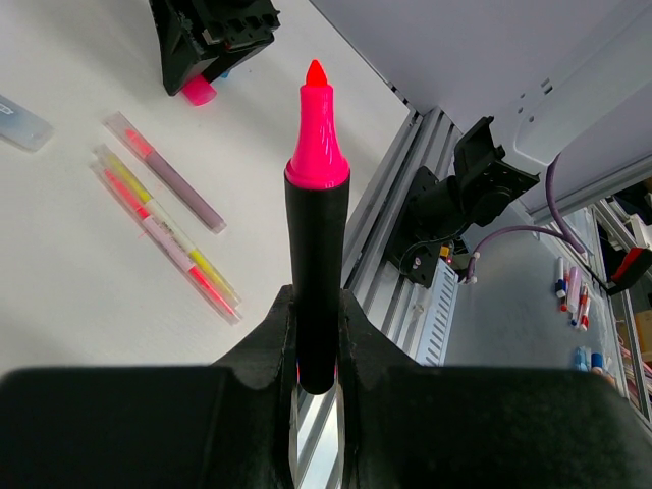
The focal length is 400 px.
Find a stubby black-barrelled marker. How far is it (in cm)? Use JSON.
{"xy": [318, 255], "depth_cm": 10.4}
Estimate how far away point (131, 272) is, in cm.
26.9
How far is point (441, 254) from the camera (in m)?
0.525
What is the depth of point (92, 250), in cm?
25.9
